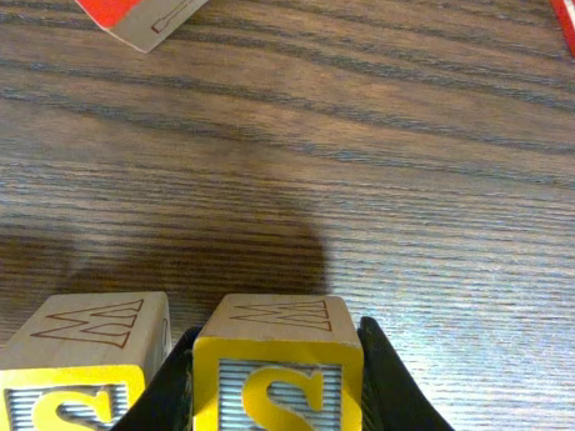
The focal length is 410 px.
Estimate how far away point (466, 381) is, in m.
0.123
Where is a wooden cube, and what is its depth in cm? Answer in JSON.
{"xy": [278, 350], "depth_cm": 7.2}
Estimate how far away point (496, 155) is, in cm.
10.7
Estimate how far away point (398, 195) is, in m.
0.107
